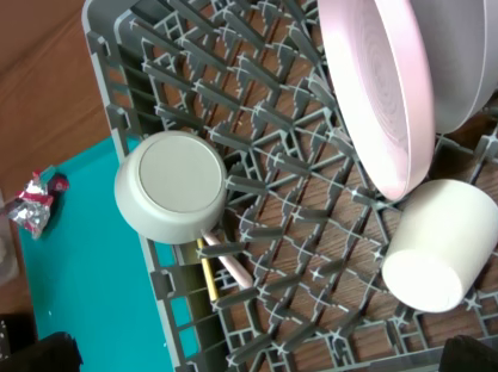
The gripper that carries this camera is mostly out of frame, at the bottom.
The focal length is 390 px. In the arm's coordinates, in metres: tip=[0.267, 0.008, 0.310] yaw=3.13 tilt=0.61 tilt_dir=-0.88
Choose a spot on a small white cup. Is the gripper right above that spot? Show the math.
Small white cup: at (449, 231)
Where the gripper would land: (392, 254)
Offset right in the picture: about 0.049 m
Offset up in the picture: about 0.026 m
Picture right, in the arm's axes = (cos(yaw), sin(yaw)) = (cos(3.13), sin(3.13)) = (-1.000, 0.012)
Picture up, in the arm's axes = (-sin(yaw), cos(yaw)) = (-0.012, -1.000)
Move = offset right * picture right + offset up * picture up = 0.049 * (-1.000, 0.012) + 0.026 * (-0.012, -1.000) = (-0.049, -0.025) m
New position = tip + move = (0.267, 0.008) + (-0.049, -0.025) = (0.218, -0.017) m
Length of the move = sqrt((-0.049)^2 + (-0.025)^2) = 0.055 m
Lined up (within 0.02 m)? 0.055 >= 0.02, so no
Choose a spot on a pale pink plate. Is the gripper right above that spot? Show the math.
Pale pink plate: at (370, 30)
Where the gripper would land: (392, 254)
Offset right in the picture: about -0.006 m
Offset up in the picture: about 0.183 m
Picture right, in the arm's axes = (cos(yaw), sin(yaw)) = (cos(3.13), sin(3.13)) = (-1.000, 0.012)
Picture up, in the arm's axes = (-sin(yaw), cos(yaw)) = (-0.012, -1.000)
Move = offset right * picture right + offset up * picture up = -0.006 * (-1.000, 0.012) + 0.183 * (-0.012, -1.000) = (0.004, -0.183) m
New position = tip + move = (0.267, 0.008) + (0.004, -0.183) = (0.271, -0.175) m
Length of the move = sqrt(0.004^2 + (-0.183)^2) = 0.183 m
Lined up (within 0.02 m)? 0.183 >= 0.02, so no
